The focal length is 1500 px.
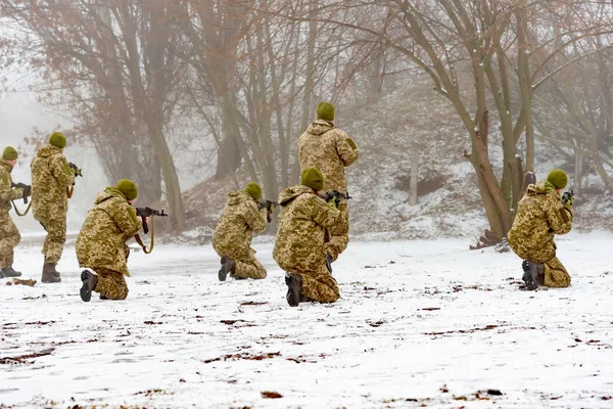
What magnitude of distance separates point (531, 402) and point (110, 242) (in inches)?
364

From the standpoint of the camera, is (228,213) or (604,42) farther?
(604,42)

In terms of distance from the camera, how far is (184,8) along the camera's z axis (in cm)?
3700

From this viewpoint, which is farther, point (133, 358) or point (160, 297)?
point (160, 297)

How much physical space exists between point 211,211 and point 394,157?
234 inches

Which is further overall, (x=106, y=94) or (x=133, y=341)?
(x=106, y=94)

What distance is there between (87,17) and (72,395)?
40.9 m

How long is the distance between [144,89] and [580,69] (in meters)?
12.8

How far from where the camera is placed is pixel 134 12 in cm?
4653

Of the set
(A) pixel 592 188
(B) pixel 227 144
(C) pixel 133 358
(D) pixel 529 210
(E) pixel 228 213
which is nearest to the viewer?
(C) pixel 133 358

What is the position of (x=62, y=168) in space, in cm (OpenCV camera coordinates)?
(-304, -45, 1873)

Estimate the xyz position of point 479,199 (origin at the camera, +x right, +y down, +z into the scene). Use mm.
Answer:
(4662, -124, 40375)

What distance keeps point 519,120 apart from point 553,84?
44.4 feet

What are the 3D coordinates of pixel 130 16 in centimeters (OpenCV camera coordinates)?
(-499, -531, 4250)

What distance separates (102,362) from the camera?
26.8ft

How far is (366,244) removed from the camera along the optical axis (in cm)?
3409

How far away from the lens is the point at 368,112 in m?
53.8

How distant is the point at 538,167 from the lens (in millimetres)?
44156

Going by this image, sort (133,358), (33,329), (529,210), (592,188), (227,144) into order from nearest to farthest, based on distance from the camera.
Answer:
(133,358) → (33,329) → (529,210) → (592,188) → (227,144)

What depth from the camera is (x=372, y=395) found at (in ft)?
20.9

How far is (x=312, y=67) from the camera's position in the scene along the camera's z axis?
27.9 meters

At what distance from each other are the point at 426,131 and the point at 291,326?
38575mm

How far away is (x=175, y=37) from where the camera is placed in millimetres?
42125
